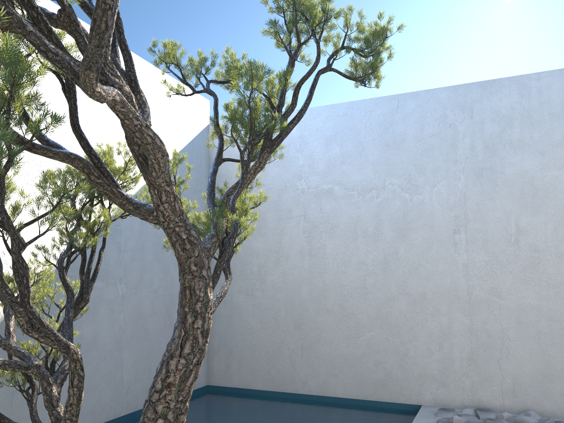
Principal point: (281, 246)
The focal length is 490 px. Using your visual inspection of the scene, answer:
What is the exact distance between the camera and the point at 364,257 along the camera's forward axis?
4.45 meters

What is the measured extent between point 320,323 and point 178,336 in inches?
118

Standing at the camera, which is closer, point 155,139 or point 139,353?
point 155,139

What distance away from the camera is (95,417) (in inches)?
142

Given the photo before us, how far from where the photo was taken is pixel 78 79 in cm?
126

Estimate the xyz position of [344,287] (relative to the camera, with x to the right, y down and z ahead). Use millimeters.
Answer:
(578, 374, 4507)

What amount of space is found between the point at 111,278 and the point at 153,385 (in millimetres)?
2333

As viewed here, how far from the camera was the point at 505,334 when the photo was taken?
3.94 meters

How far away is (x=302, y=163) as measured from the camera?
15.6ft

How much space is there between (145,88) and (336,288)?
2475 mm

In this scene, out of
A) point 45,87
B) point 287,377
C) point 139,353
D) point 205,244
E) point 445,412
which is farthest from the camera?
point 287,377

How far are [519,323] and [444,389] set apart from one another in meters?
0.82

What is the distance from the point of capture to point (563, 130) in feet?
12.7

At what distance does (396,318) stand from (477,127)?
1.77m

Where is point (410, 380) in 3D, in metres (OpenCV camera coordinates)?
(1.11, 1.16, 4.22)

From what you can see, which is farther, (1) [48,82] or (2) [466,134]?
(2) [466,134]

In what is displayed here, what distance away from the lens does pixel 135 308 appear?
4051 mm

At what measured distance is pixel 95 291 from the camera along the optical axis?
3.65 m

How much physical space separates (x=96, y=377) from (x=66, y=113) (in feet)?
6.35

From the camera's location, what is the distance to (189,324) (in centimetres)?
171

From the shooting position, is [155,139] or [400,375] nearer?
[155,139]

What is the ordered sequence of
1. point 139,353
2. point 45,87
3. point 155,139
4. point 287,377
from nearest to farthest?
point 155,139 < point 45,87 < point 139,353 < point 287,377

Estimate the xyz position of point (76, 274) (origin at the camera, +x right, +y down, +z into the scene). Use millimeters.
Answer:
(-1473, 195, 3497)
